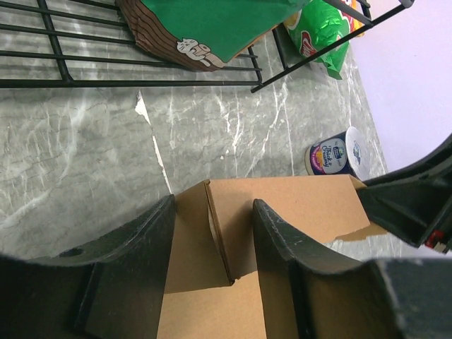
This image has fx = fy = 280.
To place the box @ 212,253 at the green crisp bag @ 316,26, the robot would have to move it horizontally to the right in the image.
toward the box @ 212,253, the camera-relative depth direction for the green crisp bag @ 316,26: closer
